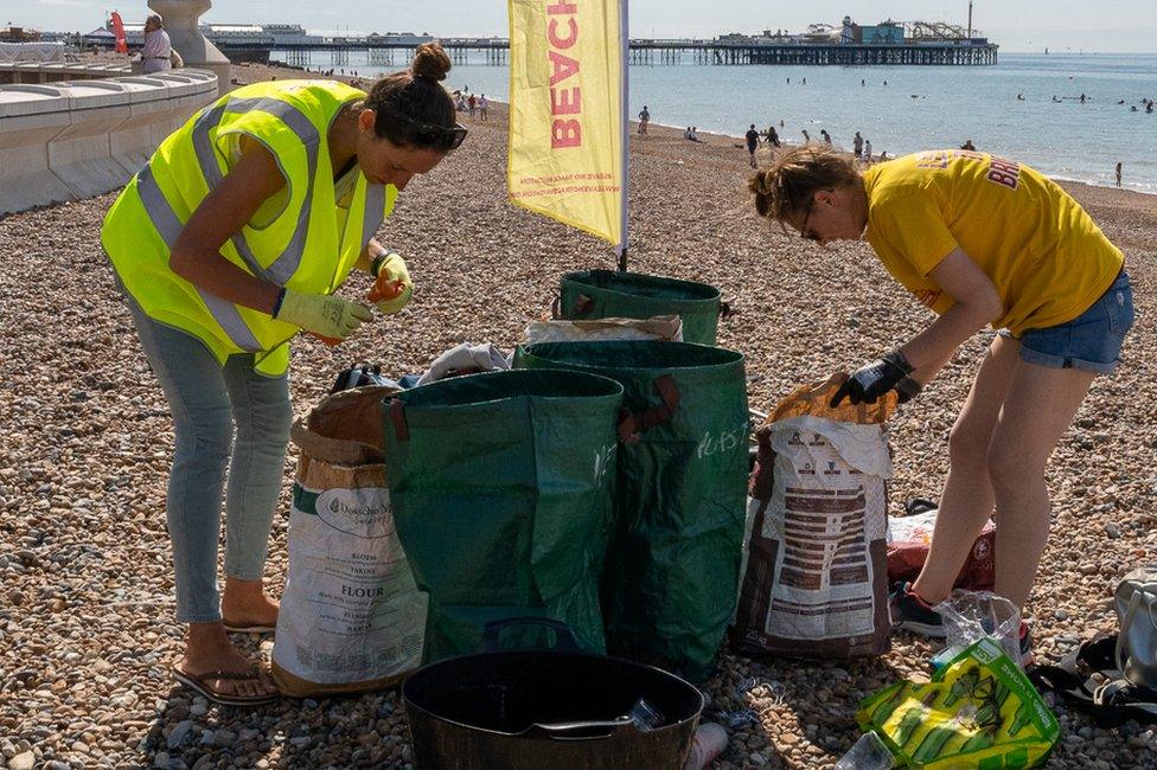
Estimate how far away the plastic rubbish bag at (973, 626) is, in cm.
295.1
